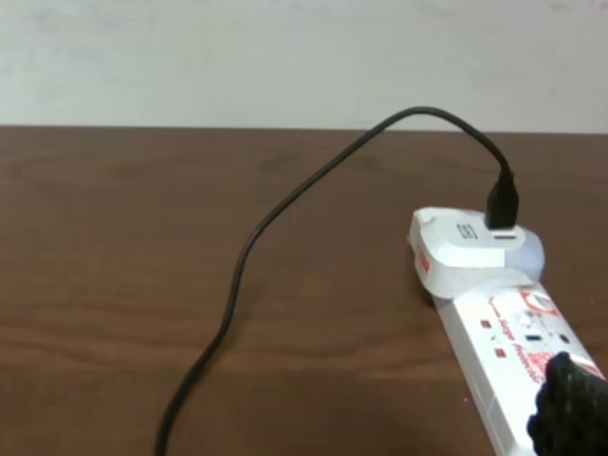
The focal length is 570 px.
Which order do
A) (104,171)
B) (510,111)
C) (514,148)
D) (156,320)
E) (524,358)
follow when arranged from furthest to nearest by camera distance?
(510,111) > (514,148) > (104,171) > (156,320) > (524,358)

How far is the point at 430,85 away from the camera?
2.001 feet

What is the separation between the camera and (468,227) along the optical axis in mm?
344

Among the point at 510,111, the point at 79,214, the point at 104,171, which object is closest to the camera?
the point at 79,214

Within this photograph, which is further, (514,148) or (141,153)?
(514,148)

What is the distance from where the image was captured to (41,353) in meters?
0.320

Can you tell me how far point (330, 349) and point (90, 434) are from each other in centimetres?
14.0

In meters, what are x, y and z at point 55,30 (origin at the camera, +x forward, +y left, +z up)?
(0.547, 0.253, 0.201)

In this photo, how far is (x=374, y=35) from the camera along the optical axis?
57.8cm

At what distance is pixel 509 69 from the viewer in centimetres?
60.7

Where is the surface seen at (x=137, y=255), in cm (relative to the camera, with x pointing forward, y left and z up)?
(40.7, 12.2, -2.0)

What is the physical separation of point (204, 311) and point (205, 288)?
0.079ft

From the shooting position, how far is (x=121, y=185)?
49.3 centimetres

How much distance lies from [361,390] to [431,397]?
0.037 meters

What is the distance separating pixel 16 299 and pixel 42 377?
0.078 m

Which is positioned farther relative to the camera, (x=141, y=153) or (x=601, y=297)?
(x=141, y=153)

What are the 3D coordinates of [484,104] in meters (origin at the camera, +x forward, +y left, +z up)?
(0.627, -0.190, 0.132)

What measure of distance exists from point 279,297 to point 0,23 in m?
0.417

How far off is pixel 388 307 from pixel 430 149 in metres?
0.253

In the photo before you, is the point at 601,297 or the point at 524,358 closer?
the point at 524,358

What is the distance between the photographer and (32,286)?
37.0 centimetres

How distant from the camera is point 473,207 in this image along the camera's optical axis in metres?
0.484

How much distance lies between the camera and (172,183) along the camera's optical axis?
1.640ft
